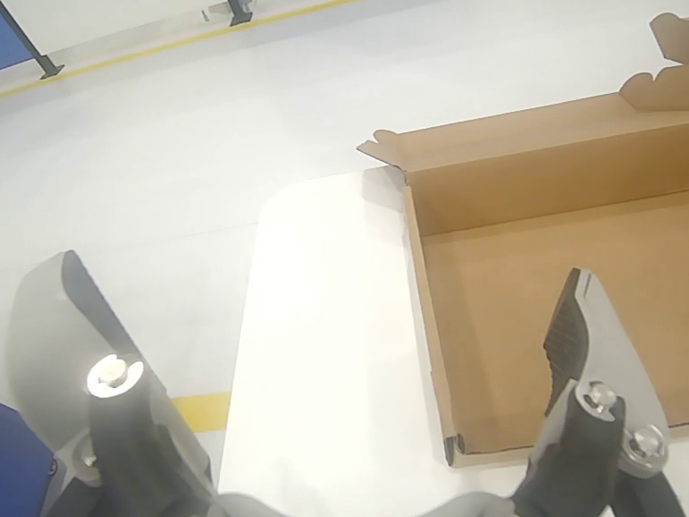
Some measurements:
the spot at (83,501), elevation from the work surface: 244 millimetres.
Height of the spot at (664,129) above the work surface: 64 millimetres.
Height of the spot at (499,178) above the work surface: 49 millimetres.
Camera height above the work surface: 319 millimetres.
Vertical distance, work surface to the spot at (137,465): 252 millimetres.
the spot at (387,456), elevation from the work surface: 0 millimetres.
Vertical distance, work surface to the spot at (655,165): 32 millimetres.
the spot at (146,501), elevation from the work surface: 251 millimetres.
